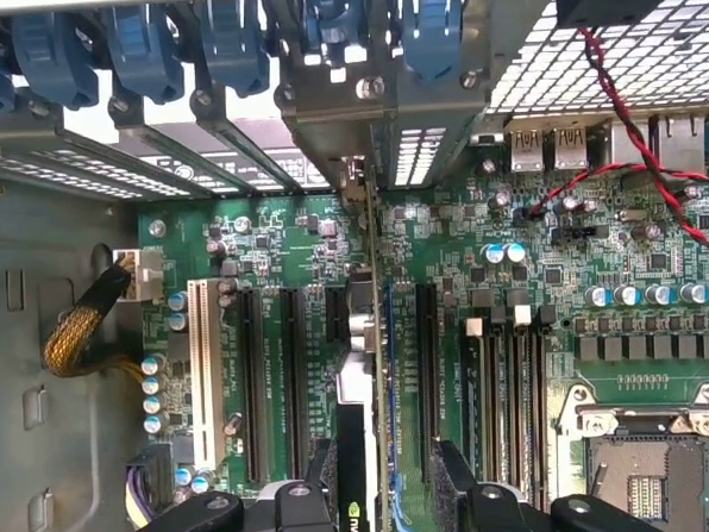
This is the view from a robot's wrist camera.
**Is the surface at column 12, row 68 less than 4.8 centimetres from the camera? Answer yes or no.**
no

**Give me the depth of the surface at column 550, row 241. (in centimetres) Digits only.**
21.1

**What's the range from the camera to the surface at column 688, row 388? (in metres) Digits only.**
0.207

